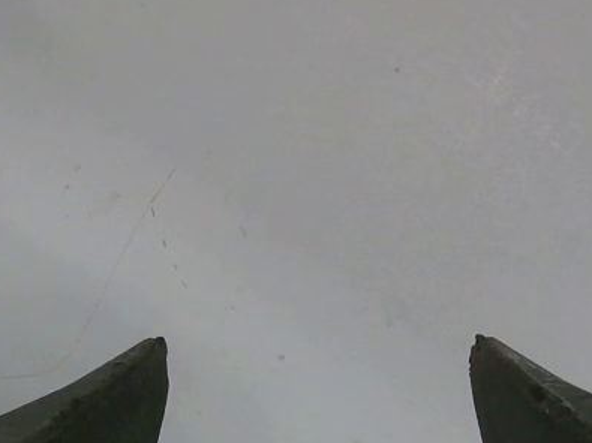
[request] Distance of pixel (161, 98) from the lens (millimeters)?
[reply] About 350 mm.
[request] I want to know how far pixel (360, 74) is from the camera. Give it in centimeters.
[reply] About 34 cm.
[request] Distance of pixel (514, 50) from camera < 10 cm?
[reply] No.
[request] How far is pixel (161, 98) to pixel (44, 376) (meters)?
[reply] About 0.18 m.
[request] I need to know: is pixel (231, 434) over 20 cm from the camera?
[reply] Yes.
